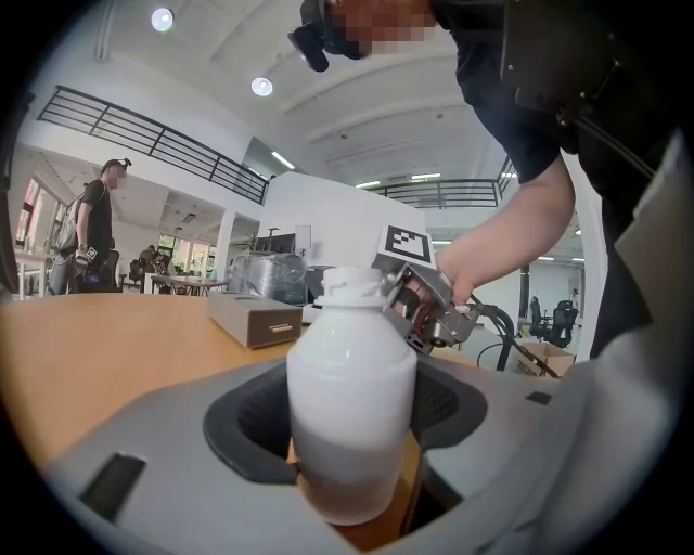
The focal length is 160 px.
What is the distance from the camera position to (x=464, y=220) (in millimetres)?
4137

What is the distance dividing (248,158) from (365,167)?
6.081 metres

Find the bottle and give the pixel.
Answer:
(350, 389)

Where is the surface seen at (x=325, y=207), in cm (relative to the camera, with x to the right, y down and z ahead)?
(-54.1, -170.8, 401.7)

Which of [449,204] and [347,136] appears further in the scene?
[347,136]

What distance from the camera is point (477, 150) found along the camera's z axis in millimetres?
4487

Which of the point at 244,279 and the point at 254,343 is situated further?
the point at 244,279

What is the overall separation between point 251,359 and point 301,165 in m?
8.562

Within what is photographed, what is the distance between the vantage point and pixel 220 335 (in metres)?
0.342

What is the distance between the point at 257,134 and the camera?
4.659 m

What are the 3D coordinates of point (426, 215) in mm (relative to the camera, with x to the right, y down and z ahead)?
(2517, -1856, 4705)

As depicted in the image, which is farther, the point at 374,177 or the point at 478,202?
the point at 374,177

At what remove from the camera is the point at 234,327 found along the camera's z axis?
0.333m

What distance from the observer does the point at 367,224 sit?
3.465 m

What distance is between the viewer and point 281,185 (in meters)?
5.028

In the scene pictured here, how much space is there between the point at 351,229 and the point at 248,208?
154.13 inches

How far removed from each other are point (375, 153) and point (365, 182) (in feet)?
7.634

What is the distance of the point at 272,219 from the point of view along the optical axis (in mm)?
4961
